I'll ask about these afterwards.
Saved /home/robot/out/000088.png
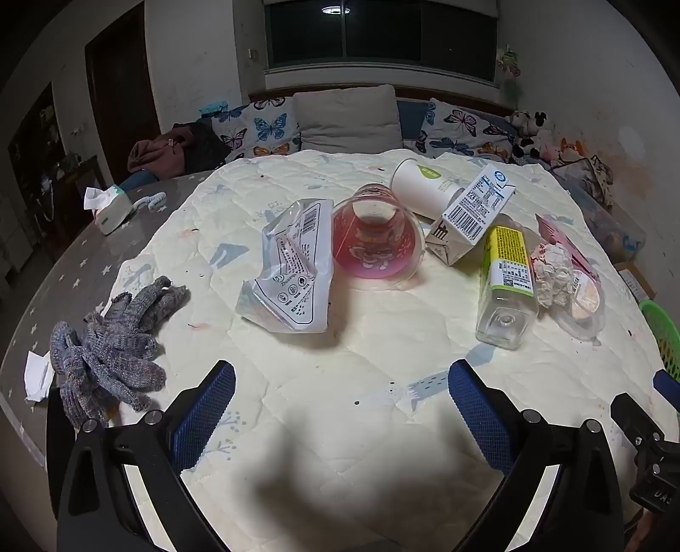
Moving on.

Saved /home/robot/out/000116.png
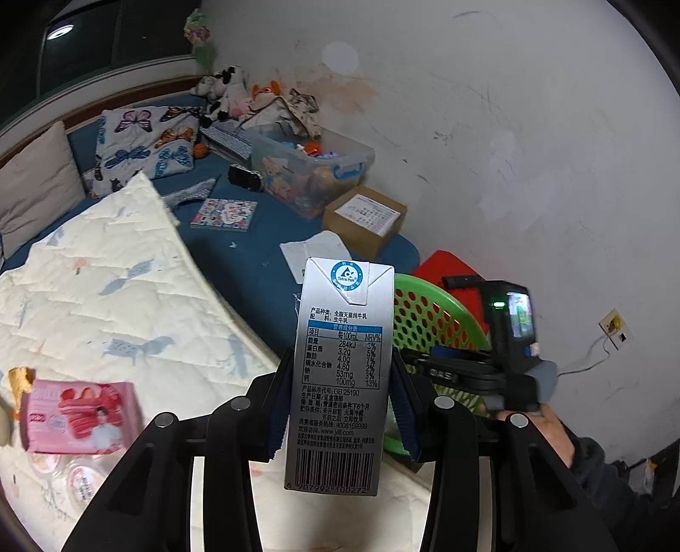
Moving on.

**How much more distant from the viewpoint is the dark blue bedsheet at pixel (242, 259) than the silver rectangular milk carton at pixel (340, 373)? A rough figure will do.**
about 63cm

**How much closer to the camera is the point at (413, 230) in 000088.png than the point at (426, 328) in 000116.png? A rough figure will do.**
23cm

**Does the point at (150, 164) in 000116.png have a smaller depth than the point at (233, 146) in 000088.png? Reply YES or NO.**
YES

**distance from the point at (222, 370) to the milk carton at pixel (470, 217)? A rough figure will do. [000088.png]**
about 23cm

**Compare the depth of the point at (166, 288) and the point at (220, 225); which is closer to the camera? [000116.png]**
the point at (166, 288)

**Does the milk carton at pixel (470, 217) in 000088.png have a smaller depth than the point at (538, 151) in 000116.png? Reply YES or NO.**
YES

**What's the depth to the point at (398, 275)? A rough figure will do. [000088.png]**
about 25cm

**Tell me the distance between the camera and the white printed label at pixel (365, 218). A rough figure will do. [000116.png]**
about 89cm

